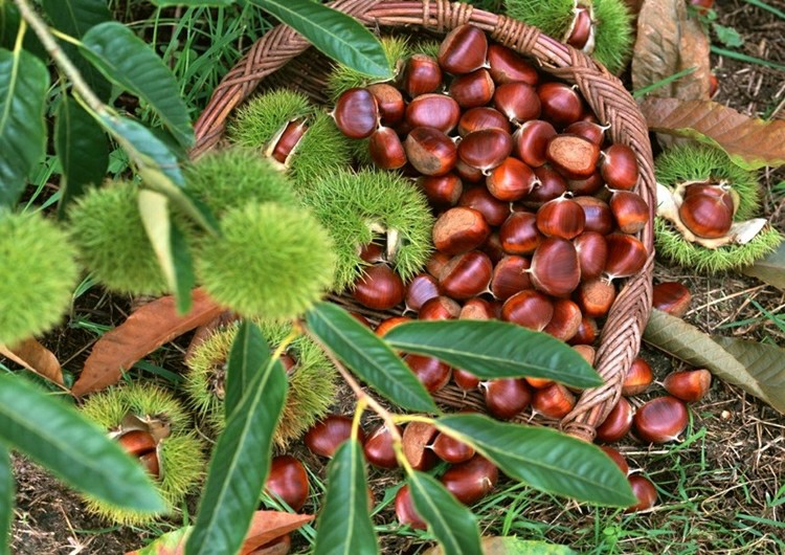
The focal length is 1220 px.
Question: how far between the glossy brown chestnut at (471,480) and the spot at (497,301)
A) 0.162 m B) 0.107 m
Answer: B)

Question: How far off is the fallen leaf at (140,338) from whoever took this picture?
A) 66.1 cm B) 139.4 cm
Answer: A)

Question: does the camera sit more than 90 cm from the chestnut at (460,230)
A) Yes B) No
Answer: B)

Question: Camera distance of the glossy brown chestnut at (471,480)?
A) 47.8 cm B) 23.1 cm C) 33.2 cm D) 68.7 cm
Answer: D)

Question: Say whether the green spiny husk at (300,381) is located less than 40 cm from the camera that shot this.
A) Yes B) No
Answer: B)

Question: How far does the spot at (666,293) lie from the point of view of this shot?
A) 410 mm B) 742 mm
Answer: B)

